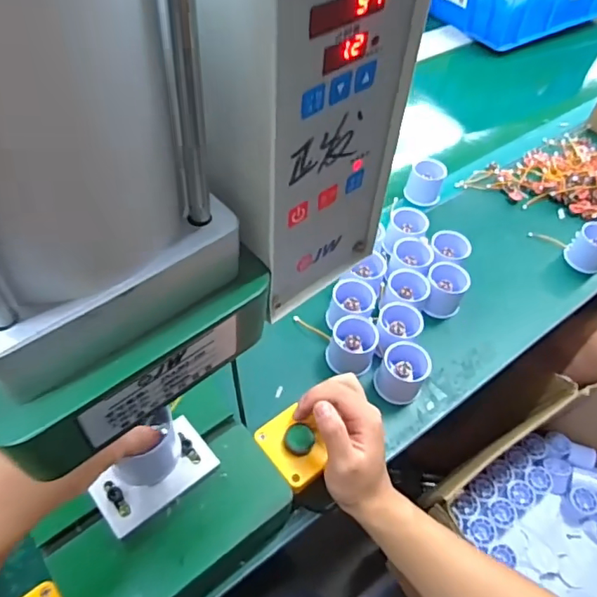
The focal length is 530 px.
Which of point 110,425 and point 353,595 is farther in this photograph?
point 353,595

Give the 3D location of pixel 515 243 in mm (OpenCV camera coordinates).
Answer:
(320, -81, 777)

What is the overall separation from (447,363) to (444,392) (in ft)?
0.125

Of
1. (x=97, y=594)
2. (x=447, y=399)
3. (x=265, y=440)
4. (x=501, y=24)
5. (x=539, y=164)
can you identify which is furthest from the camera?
(x=501, y=24)

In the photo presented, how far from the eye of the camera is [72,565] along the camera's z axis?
1.387 ft

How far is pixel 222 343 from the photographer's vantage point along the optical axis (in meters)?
0.256

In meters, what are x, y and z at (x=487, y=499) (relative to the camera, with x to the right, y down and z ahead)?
(0.370, 0.395, 1.037)

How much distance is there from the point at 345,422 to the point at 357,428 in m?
0.012

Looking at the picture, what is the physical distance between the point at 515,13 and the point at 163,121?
113.7cm

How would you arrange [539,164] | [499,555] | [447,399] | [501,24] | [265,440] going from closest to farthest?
[265,440] < [447,399] < [539,164] < [499,555] < [501,24]

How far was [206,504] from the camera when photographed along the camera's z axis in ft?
1.504

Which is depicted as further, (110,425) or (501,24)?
(501,24)

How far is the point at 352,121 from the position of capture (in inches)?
9.29

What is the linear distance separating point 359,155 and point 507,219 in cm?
62.2

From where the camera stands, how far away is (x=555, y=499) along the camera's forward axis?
3.484 ft

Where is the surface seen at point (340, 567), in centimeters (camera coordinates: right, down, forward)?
(9.1, 57.6, 113.0)

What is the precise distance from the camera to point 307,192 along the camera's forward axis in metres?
0.248

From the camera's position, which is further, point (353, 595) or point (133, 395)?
point (353, 595)

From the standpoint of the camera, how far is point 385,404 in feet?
1.978

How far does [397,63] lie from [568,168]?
2.424ft

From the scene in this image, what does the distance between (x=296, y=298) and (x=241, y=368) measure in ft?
1.080

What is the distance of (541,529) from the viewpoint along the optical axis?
102.4cm

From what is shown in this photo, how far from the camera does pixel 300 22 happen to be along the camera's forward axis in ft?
0.578
